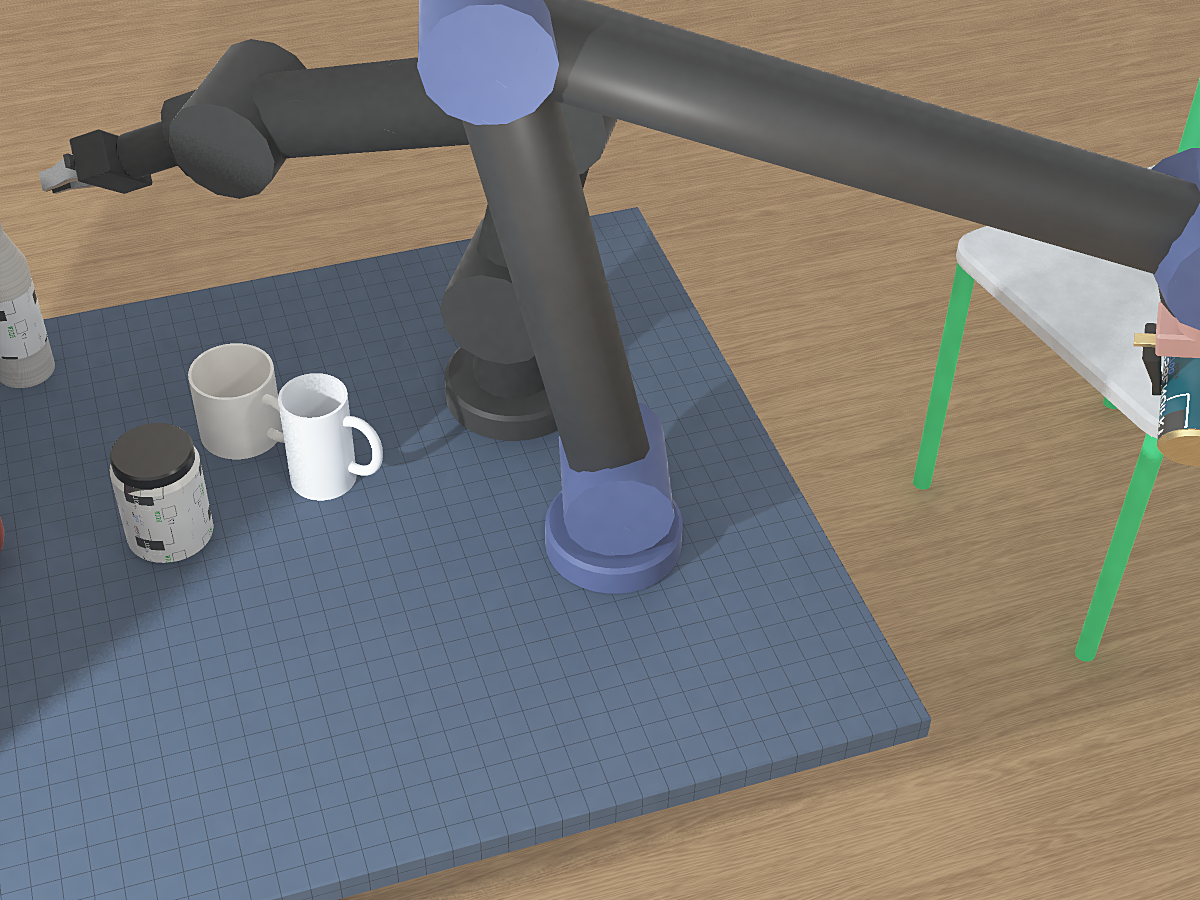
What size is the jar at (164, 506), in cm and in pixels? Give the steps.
Real size ≈ 13.3 cm
Edge pixels: (144, 424), (178, 560)
Size in the image = √((178 − 144)² + (560 − 424)²) = 140 px
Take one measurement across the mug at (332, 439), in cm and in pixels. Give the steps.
Real size ≈ 12.0 cm
Edge pixels: (322, 374), (341, 494)
Size in the image = √((341 − 322)² + (494 − 374)²) = 121 px
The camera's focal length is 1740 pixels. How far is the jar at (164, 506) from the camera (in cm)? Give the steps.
Distance from the camera = focal length × real size / size in the image = 1740 × 13.3 / 140 = 165.3 cm
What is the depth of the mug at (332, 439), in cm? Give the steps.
Distance from the camera = focal length × real size / size in the image = 1740 × 12.0 / 121 = 172.6 cm
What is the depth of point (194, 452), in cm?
161.1
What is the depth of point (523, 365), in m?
1.746
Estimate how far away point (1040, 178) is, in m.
1.313
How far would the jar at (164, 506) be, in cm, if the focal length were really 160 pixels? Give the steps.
Distance from the camera = focal length × real size / size in the image = 160 × 13.3 / 140 = 15.2 cm
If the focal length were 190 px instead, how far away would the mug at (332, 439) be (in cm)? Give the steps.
Distance from the camera = focal length × real size / size in the image = 190 × 12.0 / 121 = 18.8 cm
